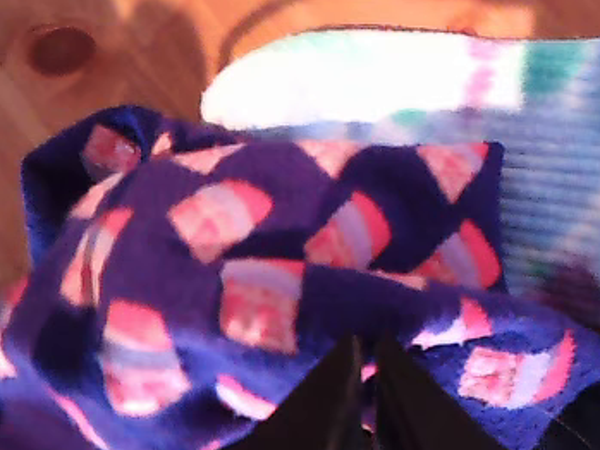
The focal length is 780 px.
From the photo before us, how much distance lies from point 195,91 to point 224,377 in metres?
0.121

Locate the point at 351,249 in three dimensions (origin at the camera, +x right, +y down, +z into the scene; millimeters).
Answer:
(10, 5, 154)

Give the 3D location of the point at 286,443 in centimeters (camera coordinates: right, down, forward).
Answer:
(-0.2, 2.6, 9.4)

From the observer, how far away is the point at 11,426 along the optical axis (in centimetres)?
16.8

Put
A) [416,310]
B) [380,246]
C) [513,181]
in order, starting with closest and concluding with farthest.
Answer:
[416,310] → [380,246] → [513,181]

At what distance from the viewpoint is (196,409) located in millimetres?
147

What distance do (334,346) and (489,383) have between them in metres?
0.037

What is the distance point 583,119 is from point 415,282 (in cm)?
7.3

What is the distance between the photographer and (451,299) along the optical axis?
0.136m

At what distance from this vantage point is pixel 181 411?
147 millimetres

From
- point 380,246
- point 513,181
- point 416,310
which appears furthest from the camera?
point 513,181

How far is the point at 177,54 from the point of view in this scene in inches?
9.51

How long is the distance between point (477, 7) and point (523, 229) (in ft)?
0.197

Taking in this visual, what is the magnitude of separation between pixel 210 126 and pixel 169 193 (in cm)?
5.3

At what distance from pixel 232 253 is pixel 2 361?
2.02 inches

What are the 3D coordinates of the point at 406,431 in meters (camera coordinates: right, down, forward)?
(0.013, 0.025, 0.096)

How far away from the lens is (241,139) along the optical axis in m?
0.200

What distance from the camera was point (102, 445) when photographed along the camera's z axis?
160 millimetres

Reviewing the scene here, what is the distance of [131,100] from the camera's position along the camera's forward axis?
0.821ft

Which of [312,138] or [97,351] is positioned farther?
[312,138]

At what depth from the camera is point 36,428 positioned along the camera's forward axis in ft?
0.546

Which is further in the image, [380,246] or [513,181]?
[513,181]
